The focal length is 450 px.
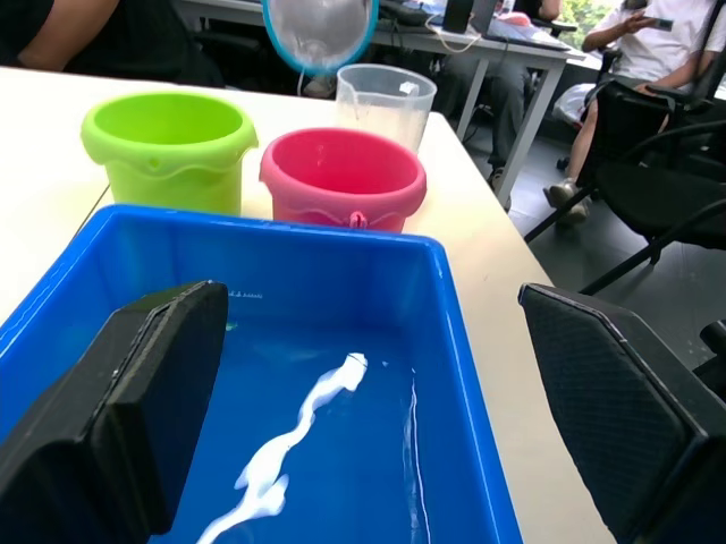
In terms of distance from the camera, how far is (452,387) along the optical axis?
0.175m

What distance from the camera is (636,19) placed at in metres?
1.701

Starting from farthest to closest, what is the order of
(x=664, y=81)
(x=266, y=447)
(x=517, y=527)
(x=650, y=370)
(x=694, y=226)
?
(x=664, y=81)
(x=694, y=226)
(x=266, y=447)
(x=517, y=527)
(x=650, y=370)

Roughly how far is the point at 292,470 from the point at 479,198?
36.5cm

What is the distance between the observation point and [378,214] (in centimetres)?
25.5

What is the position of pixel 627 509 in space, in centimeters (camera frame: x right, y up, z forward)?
(3.8, -3.4, 6.3)

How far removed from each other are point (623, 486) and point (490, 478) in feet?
0.277

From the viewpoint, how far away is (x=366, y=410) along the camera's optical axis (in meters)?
0.225

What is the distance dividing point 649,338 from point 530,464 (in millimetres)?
167

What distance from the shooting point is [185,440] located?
72mm

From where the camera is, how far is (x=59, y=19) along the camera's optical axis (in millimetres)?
830

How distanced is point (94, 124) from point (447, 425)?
0.282 meters

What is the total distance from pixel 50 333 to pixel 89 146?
0.476ft

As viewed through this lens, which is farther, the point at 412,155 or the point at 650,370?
the point at 412,155

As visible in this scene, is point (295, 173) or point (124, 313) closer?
point (124, 313)

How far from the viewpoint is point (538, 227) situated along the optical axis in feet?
5.296

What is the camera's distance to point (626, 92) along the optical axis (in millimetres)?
1322

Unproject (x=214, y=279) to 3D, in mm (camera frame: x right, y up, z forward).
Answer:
(-84, -3, 253)

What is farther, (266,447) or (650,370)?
(266,447)

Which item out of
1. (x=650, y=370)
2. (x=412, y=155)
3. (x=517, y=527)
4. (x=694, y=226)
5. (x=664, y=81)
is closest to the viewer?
(x=650, y=370)

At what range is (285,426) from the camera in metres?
0.210

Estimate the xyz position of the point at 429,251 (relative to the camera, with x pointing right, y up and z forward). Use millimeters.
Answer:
(36, 12, 240)

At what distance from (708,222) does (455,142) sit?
0.858 metres
